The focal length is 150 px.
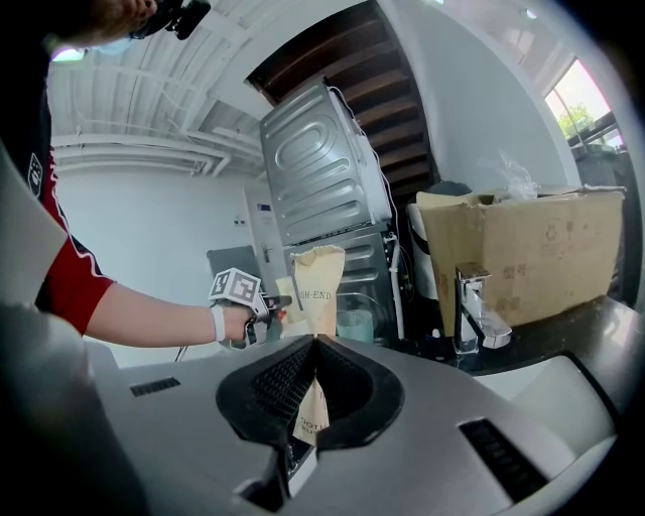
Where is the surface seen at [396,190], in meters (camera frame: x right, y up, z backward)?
(1.065, 0.940, -1.921)

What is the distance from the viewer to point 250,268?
6.251 ft

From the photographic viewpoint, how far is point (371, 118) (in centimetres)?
114.2

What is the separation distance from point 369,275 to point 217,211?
213.2cm

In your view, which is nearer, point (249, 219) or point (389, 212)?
point (389, 212)

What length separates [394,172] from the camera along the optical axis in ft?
5.591

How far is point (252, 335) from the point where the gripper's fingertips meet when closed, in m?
0.250

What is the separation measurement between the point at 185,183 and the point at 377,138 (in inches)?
93.11

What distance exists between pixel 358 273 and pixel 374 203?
29.0 centimetres

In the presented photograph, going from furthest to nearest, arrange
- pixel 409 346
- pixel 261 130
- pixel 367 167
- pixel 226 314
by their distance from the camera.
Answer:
pixel 261 130, pixel 367 167, pixel 409 346, pixel 226 314

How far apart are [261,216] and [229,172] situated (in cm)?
86.9

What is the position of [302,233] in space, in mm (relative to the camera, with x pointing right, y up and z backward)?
(-85, 116, -714)

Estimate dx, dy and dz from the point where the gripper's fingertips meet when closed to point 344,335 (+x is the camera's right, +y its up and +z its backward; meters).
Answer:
(0.053, -0.101, -0.177)

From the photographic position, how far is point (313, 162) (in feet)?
2.031

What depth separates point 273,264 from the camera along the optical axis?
8.094 feet

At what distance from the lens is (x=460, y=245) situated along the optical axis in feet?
0.873

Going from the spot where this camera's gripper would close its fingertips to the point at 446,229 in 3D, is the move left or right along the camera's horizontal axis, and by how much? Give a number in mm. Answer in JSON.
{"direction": "right", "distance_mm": 317}

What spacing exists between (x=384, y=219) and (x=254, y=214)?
2.230 meters

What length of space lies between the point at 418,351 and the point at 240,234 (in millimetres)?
2325

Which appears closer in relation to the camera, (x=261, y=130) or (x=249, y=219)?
(x=261, y=130)

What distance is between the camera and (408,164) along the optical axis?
157.7 cm

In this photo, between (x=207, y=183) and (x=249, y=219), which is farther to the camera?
(x=249, y=219)

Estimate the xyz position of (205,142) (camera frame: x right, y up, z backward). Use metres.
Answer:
(-1.323, 1.319, -1.245)

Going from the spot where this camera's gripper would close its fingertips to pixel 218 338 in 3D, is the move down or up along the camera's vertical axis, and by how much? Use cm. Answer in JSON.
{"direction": "down", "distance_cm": 9.9}

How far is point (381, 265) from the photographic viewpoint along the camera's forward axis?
1.841 ft

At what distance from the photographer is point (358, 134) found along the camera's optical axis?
0.623 meters

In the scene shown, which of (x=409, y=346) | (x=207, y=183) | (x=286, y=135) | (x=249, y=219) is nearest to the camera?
(x=409, y=346)
